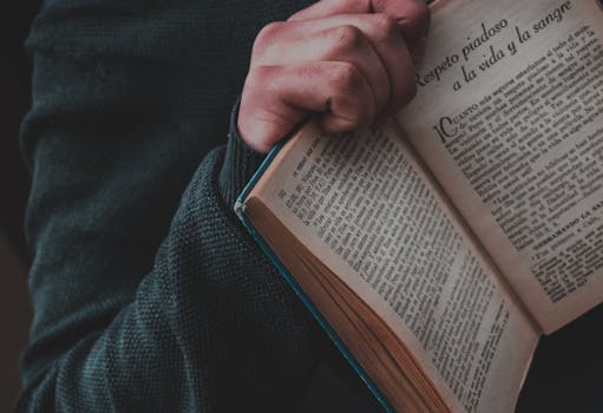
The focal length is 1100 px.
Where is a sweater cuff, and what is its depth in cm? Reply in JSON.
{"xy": [237, 162], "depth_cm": 65.2}
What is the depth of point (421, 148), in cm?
67.5
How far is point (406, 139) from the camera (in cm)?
67.6
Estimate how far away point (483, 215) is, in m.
0.701
